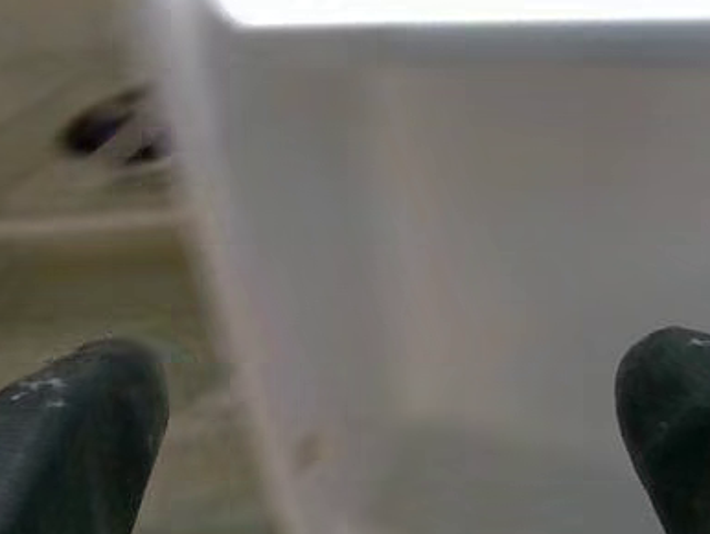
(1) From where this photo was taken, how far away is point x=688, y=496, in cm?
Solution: I'd say 8.4 centimeters.
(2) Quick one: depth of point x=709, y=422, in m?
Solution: Estimated at 0.081 meters.
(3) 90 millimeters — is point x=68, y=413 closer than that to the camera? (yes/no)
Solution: yes
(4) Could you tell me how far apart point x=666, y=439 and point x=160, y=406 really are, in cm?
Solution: It's about 6.4 centimeters.
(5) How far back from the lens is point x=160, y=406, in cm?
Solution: About 9.9 centimeters.
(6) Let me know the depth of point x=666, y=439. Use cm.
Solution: Depth: 8.9 centimeters.
